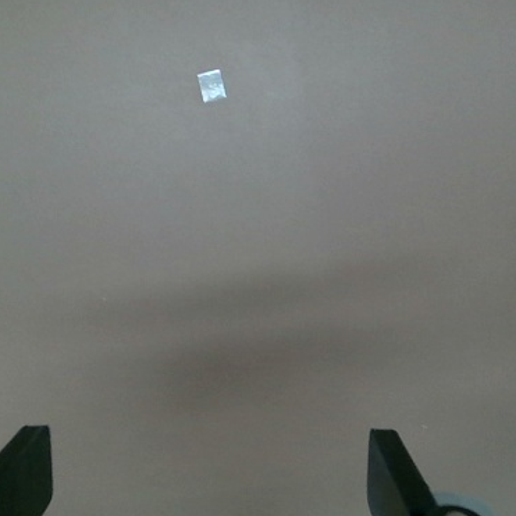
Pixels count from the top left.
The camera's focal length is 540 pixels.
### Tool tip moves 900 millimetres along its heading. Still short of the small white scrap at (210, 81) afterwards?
nope

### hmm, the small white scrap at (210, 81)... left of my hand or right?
left

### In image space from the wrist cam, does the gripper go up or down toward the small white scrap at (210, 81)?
up

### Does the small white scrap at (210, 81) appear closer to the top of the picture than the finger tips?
yep

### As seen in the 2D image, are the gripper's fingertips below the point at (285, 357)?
yep

